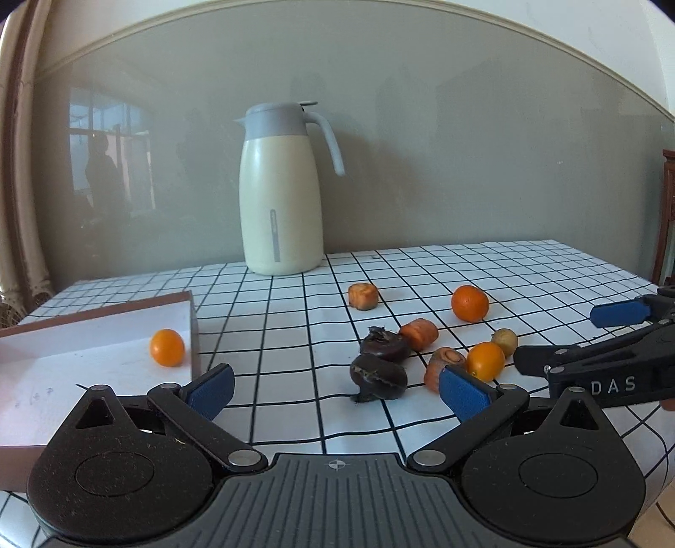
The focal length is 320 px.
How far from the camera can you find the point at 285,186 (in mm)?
446

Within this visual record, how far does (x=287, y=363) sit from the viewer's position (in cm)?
27.5

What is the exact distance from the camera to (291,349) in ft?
0.97

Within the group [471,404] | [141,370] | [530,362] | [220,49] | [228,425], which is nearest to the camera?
[471,404]

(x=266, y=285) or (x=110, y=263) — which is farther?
(x=110, y=263)

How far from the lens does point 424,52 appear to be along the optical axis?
498 mm

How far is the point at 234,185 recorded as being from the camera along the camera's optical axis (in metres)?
0.55

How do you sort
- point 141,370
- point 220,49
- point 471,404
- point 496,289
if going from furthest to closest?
point 220,49
point 496,289
point 141,370
point 471,404

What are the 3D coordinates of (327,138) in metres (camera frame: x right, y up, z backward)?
(-0.017, 0.241, -0.455)

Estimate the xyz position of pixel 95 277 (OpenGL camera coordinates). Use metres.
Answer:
(-0.552, 0.034, -0.562)

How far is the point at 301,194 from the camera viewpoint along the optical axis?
46.1cm

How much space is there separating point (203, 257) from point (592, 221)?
3.354ft

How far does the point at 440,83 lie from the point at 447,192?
0.793ft

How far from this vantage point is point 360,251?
2.001 ft

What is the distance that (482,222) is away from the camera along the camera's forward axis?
0.64m

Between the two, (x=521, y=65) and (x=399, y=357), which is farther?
(x=521, y=65)

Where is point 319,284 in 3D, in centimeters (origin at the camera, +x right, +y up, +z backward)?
(-2.6, 1.1, -45.3)

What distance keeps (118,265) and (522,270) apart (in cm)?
79.7

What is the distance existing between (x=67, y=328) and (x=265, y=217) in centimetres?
31.9

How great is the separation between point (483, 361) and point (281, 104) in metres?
0.43

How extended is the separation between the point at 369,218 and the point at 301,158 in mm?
208

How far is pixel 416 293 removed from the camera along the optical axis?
40.9 centimetres
